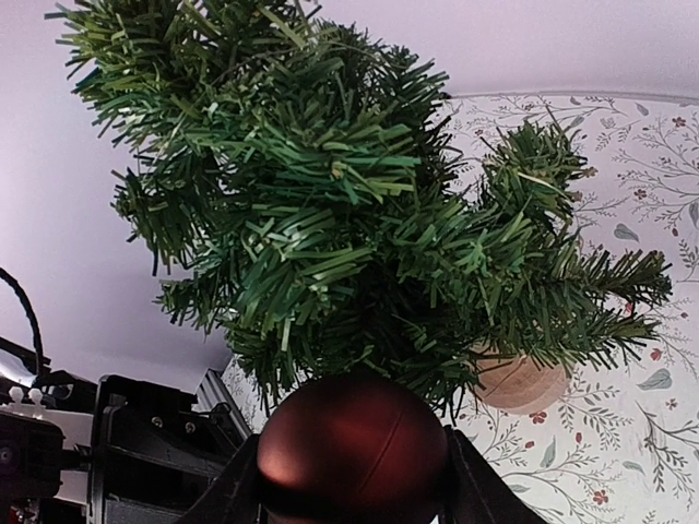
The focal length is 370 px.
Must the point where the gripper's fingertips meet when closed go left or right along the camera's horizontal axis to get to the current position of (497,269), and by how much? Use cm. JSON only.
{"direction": "right", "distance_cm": 4.3}

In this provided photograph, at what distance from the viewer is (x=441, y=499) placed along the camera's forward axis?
7.4 centimetres

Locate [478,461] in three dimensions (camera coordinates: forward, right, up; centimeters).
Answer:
(7.9, 3.2, -5.0)

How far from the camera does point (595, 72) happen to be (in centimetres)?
41.2

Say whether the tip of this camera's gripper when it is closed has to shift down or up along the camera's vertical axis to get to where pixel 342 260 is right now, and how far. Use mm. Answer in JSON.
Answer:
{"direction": "up", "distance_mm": 52}

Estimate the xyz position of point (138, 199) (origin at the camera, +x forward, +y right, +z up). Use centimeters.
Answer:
(10.7, -6.9, 2.0)

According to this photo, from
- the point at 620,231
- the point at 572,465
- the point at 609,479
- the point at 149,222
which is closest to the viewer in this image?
the point at 149,222

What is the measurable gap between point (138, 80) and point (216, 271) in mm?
83

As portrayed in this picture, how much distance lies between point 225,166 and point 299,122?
0.045 metres

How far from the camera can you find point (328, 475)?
0.218ft

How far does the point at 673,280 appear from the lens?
10.55 inches

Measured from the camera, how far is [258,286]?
0.106m

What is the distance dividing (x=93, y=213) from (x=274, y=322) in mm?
643

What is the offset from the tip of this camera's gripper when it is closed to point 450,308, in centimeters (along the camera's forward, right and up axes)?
(4.5, 3.7, 3.4)

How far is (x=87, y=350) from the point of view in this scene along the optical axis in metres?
0.613

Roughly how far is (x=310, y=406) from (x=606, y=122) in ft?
1.696

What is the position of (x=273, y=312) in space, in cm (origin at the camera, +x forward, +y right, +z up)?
(10.9, -2.3, -1.6)

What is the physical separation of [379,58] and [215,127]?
0.077 meters

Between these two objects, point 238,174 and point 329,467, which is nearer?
point 329,467

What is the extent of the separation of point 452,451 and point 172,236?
107 millimetres

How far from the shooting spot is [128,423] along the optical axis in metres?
0.142

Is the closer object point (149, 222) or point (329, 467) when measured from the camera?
point (329, 467)

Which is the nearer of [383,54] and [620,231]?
[383,54]

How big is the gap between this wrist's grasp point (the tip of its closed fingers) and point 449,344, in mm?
56

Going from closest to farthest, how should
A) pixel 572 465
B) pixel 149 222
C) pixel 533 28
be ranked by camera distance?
pixel 149 222
pixel 572 465
pixel 533 28

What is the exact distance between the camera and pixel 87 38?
0.283 ft

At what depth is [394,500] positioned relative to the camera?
0.222ft
